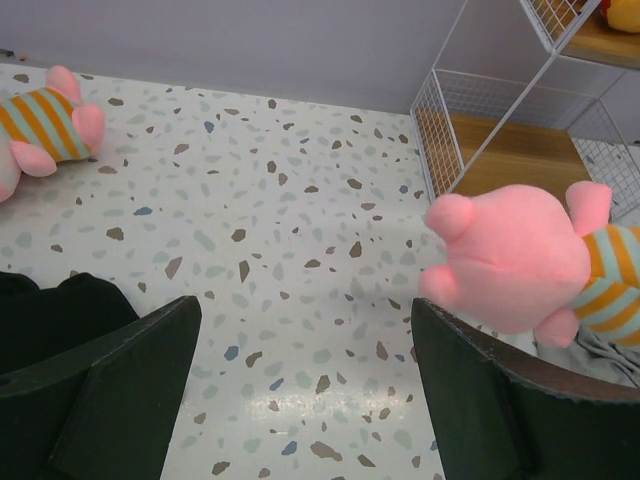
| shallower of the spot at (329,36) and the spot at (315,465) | the spot at (315,465) |
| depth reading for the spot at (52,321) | 308 mm |
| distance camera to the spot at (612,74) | 600 mm |
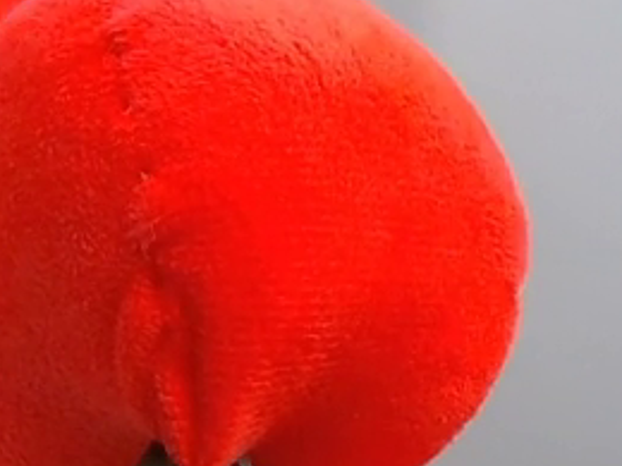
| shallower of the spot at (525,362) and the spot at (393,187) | the spot at (393,187) |
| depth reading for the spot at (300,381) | 137 mm |
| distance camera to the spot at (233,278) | 132 mm |
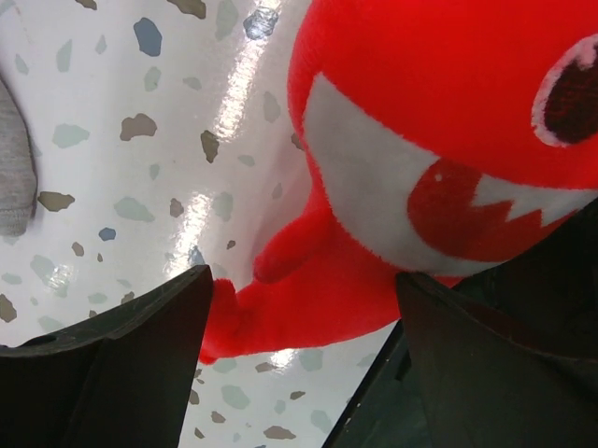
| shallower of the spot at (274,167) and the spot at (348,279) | the spot at (348,279) |
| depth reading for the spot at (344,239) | 129 mm |
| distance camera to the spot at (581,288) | 130 mm |
